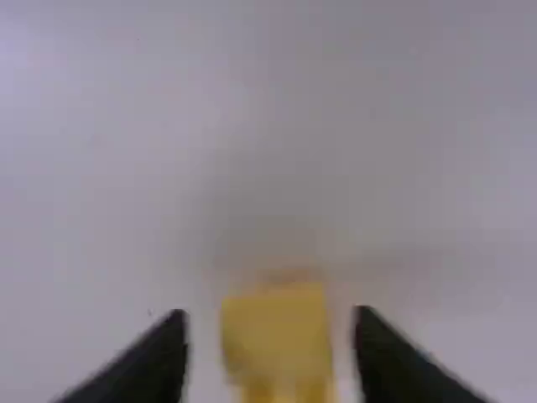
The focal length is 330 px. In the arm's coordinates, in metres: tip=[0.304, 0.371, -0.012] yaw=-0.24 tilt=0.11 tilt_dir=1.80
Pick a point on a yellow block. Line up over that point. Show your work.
Yellow block: at (277, 332)
Going straight down, the gripper lands at: (271, 326)
Gap right in the picture ~ 0.002 m
Gap up in the picture ~ 0.003 m
Picture right, in the arm's axes = (cos(yaw), sin(yaw)) = (cos(-0.24), sin(-0.24)) = (0.971, -0.238)
Picture up, in the arm's axes = (-sin(yaw), cos(yaw)) = (0.238, 0.971)
Move = gap right * picture right + gap up * picture up = 0.002 * (0.971, -0.238) + 0.003 * (0.238, 0.971) = (0.003, 0.002) m
New position = tip + move = (0.304, 0.371) + (0.003, 0.002) = (0.307, 0.373) m
Length of the move = sqrt(0.003**2 + 0.002**2) = 0.004 m
Already lined up (within 0.02 m)? 0.004 < 0.02, so yes
